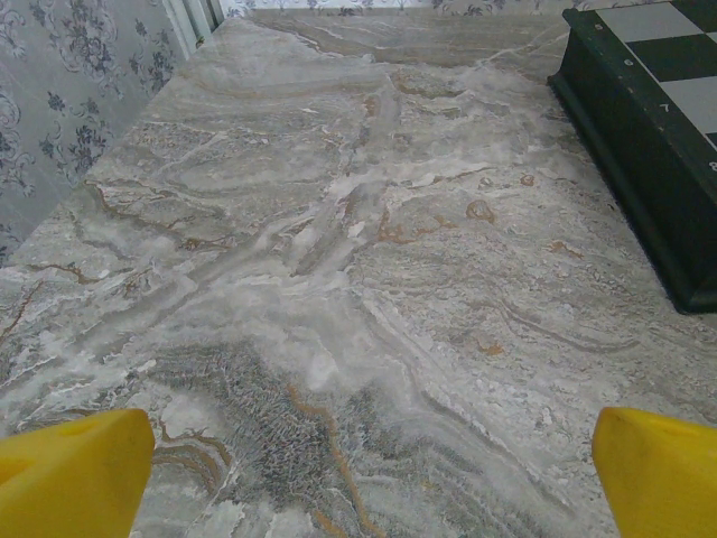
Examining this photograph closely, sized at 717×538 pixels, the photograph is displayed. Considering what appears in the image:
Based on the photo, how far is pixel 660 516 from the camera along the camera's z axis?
0.241 ft

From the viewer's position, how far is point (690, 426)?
3.10 inches

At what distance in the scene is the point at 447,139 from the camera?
253mm

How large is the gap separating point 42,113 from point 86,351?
208 mm

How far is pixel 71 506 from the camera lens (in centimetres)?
7.1

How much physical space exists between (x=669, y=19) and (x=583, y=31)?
4.6 centimetres

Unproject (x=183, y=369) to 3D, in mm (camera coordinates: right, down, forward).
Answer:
(-73, 40, 177)

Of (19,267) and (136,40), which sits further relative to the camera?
(136,40)

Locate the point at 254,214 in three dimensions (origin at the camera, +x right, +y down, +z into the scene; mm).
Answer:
(-57, -29, 230)

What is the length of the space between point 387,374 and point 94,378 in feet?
0.391

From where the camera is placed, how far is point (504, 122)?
25.8 centimetres

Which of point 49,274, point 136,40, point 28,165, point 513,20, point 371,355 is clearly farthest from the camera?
point 136,40

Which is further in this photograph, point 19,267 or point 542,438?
point 19,267

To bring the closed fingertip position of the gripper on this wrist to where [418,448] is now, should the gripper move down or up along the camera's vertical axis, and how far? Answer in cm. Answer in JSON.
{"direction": "down", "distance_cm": 2.6}

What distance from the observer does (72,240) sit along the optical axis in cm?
23.1

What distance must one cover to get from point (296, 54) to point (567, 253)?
0.847ft

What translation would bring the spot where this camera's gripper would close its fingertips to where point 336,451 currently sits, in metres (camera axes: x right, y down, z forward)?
(-0.011, 0.027, 0.058)

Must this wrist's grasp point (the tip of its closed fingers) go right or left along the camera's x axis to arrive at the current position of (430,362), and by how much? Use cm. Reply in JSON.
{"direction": "right", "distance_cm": 2.4}

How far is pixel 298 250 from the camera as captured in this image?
210mm

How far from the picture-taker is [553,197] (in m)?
0.216

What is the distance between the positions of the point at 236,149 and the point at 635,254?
0.221 metres

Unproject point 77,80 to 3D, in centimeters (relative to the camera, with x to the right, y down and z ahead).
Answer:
(-21.3, -14.1, 32.3)

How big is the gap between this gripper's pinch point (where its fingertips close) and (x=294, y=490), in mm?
68

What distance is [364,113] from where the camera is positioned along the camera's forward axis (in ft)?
0.911

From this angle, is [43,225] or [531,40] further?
[531,40]

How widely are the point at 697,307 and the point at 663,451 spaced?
12.5cm

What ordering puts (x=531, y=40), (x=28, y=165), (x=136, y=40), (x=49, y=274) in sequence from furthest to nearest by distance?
(x=136, y=40)
(x=531, y=40)
(x=28, y=165)
(x=49, y=274)
